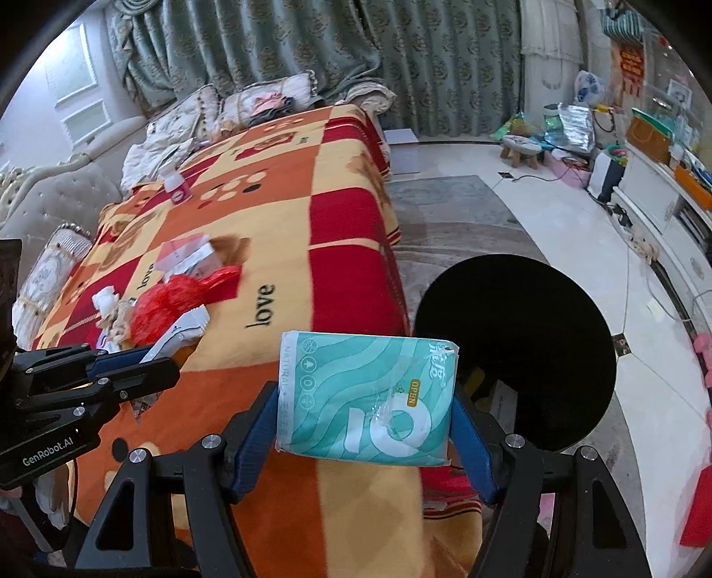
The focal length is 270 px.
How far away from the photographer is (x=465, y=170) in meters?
1.317

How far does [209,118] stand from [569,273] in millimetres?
2176

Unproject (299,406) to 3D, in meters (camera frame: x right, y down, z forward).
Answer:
(-0.023, 0.036, 0.104)

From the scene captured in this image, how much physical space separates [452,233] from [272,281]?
0.895m

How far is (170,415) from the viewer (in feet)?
0.620

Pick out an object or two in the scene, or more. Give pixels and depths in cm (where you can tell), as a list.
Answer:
- teal tissue pack (365,396): 10.2 cm
- black round bin (525,356)

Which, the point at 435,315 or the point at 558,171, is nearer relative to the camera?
the point at 435,315

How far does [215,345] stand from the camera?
0.226 meters

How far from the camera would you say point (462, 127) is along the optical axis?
5.461ft

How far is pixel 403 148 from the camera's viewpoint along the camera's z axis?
1.241 metres

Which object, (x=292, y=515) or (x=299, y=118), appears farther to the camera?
(x=299, y=118)

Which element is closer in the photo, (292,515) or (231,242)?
(292,515)

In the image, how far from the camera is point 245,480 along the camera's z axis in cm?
6.5

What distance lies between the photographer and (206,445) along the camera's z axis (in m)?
0.068

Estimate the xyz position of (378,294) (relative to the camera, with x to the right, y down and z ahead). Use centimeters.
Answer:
(1.8, -1.9, 23.9)

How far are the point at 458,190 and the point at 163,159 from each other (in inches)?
67.49

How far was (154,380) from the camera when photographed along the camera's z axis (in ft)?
0.371

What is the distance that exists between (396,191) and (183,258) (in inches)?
45.78
